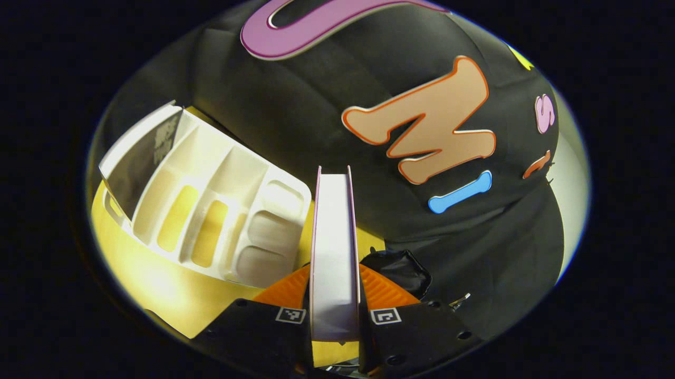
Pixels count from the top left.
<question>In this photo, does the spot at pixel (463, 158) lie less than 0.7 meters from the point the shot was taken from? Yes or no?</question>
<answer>Yes.</answer>
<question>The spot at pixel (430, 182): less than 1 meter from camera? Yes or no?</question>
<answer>Yes.</answer>
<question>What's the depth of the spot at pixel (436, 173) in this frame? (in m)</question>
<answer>0.424 meters.</answer>
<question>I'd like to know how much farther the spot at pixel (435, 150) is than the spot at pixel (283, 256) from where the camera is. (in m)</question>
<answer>0.076 meters.</answer>
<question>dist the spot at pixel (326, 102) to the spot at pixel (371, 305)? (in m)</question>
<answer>0.347 meters.</answer>
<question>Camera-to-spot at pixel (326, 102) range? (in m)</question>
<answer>0.286 meters.</answer>
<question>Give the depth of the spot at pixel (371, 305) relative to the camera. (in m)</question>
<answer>0.075 meters.</answer>
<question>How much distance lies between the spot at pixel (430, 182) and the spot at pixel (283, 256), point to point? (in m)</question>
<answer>0.457 meters.</answer>
